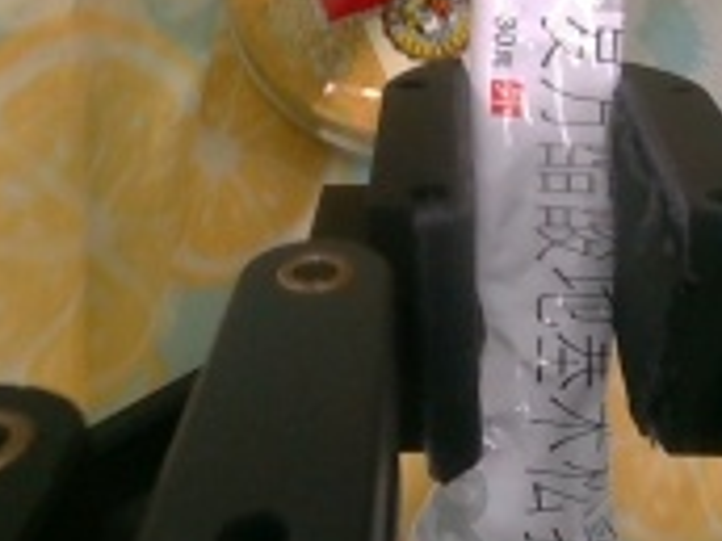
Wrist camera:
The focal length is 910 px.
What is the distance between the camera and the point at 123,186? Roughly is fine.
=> about 18cm
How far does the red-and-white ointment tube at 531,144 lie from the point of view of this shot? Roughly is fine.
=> about 10cm
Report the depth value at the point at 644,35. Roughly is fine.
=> about 19cm
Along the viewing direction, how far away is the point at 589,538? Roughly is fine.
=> about 10cm
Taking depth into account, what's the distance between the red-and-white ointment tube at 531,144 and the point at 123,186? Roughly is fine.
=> about 11cm
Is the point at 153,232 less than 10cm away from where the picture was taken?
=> nope
